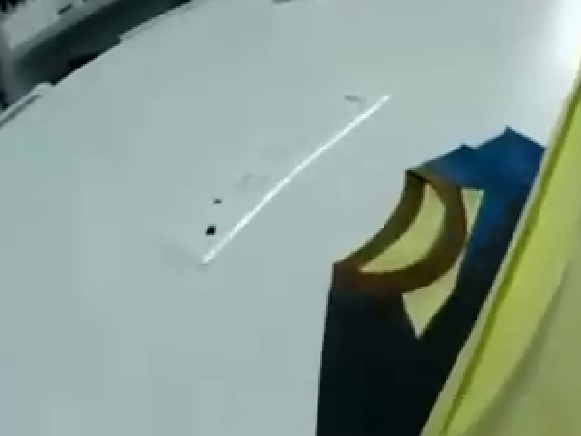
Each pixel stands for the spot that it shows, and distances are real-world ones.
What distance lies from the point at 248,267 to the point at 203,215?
0.074m

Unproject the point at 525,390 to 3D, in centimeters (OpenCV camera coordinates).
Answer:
(13.5, 10.1, 19.6)

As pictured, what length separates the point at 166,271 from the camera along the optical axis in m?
0.309

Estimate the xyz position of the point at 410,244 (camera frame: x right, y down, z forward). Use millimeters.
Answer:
(87, 19, 290)

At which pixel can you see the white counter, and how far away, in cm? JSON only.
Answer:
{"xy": [87, 348], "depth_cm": 27.1}

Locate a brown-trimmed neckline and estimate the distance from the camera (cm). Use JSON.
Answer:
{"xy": [406, 242], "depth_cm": 29.1}

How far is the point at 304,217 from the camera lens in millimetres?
327

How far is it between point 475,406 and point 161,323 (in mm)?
215

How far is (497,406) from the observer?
0.634 ft

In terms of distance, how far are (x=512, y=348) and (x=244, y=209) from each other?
23.1 centimetres

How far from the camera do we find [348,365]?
232 millimetres

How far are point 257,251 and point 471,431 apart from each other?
194 millimetres

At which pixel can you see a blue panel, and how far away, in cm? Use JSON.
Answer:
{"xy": [396, 348], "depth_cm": 23.4}

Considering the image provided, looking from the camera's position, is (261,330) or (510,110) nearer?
(261,330)

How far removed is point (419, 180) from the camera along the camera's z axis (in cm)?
33.6

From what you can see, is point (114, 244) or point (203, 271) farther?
point (114, 244)

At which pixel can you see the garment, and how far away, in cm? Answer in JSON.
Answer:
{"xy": [570, 328], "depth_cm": 21.9}

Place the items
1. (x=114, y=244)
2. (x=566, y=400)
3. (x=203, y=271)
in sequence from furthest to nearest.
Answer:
1. (x=114, y=244)
2. (x=203, y=271)
3. (x=566, y=400)

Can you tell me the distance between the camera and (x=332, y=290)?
27.1 centimetres

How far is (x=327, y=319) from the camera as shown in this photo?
0.257m

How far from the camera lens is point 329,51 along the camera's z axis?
1.838 ft
